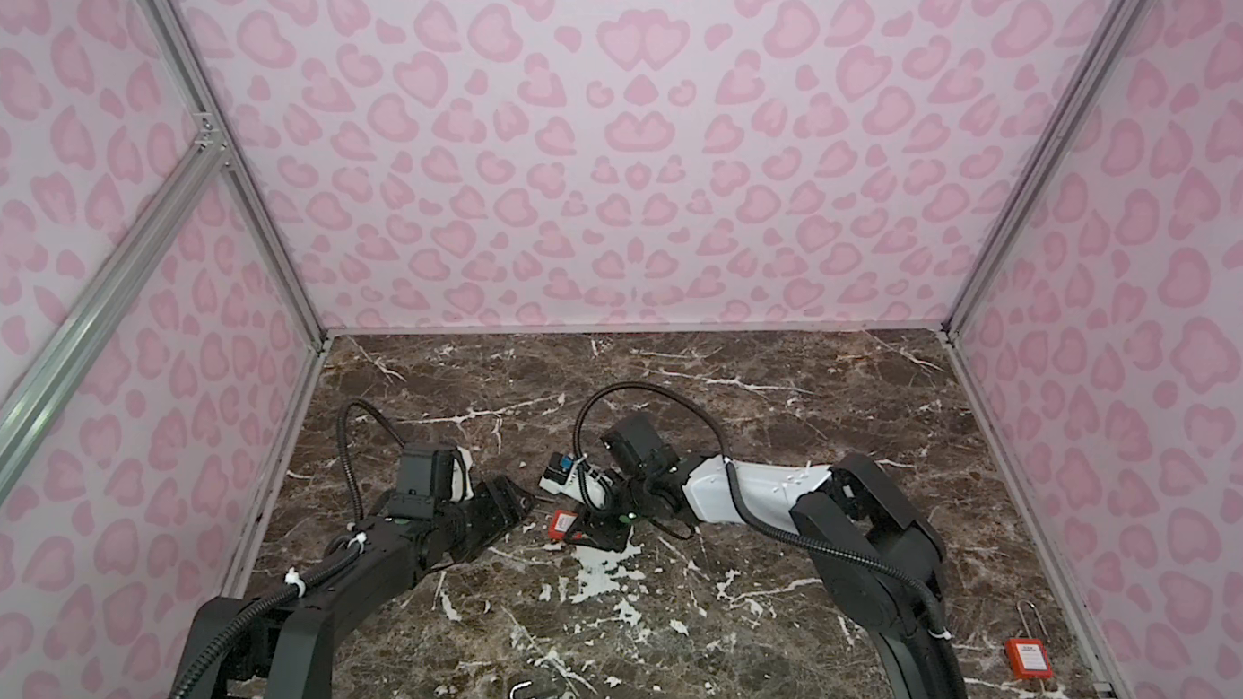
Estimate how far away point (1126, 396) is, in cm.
89.3
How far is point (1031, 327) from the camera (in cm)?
107.6
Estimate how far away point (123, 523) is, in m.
0.792
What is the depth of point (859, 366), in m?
1.177
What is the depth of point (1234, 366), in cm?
73.5
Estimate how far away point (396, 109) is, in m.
0.951
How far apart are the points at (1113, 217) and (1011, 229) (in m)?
0.175
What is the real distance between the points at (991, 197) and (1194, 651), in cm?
67.5
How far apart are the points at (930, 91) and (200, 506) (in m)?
1.178
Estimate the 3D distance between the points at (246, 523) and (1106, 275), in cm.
129.7
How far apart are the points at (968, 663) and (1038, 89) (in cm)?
78.2
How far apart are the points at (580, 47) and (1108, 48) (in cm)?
67.7
